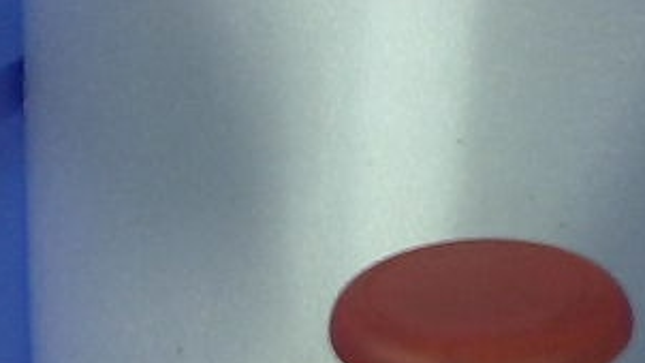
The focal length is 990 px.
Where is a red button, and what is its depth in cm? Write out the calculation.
Position in the image: (490, 325)
Opposite edges: (332, 337), (630, 317)
Apparent span = √((630 − 332)² + (337 − 317)²) = 299 px
True span ≈ 4.0 cm
Distance = focal length × true span ÷ apparent span = 990 × 4.0 ÷ 299 = 13.2 cm
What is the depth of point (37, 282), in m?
0.228
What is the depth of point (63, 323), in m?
0.230
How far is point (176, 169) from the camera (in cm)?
22.2
